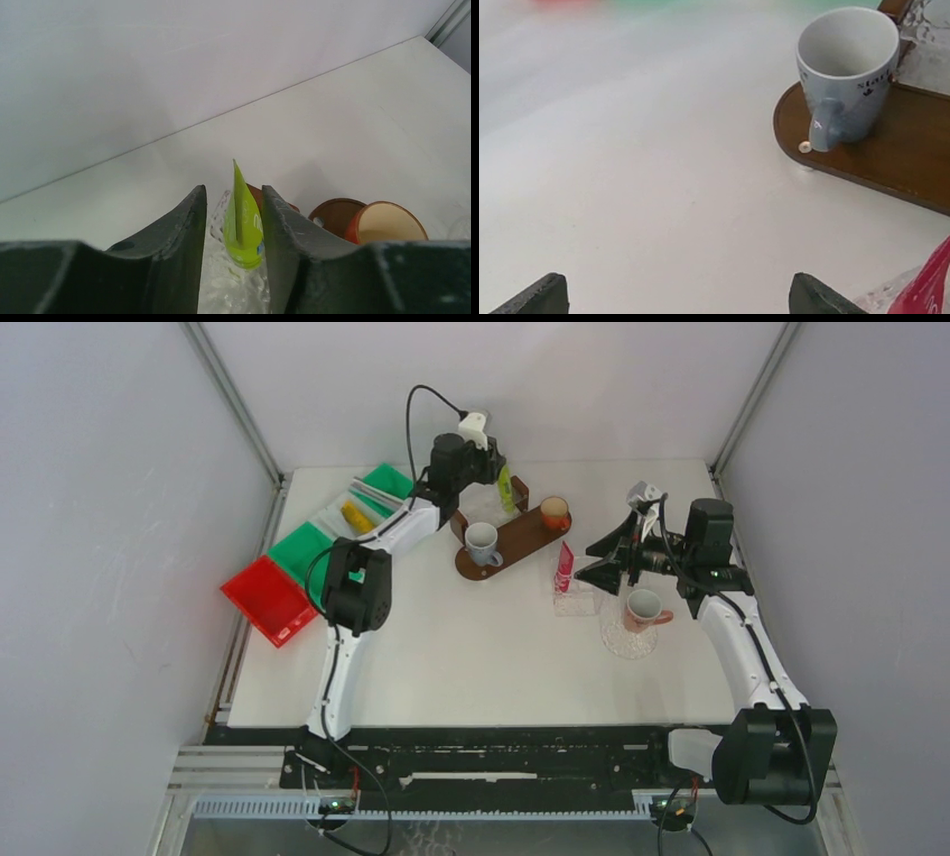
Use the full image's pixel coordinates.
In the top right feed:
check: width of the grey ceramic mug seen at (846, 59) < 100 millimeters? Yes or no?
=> Yes
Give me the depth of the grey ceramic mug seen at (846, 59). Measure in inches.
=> 15.1 inches
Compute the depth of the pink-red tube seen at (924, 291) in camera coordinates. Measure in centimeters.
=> 24.2 centimeters
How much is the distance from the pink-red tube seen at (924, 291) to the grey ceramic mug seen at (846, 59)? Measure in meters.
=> 0.211 meters
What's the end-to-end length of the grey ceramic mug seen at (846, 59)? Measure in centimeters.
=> 9.8 centimeters
